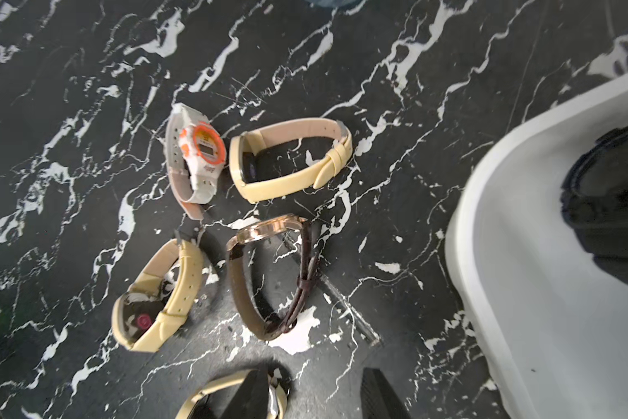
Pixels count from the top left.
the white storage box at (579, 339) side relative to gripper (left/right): Right
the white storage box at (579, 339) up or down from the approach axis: Down
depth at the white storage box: 15.3 centimeters
